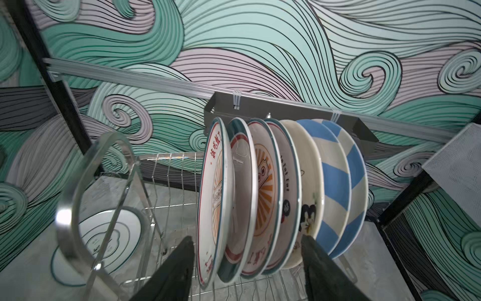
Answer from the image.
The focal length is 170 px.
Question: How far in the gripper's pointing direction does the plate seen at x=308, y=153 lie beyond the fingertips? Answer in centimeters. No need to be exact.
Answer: 11 centimeters

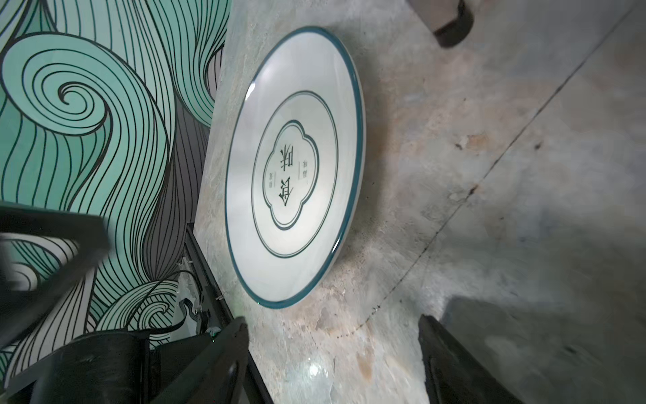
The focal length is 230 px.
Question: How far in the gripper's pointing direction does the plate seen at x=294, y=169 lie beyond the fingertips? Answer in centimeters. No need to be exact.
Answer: 12 centimeters

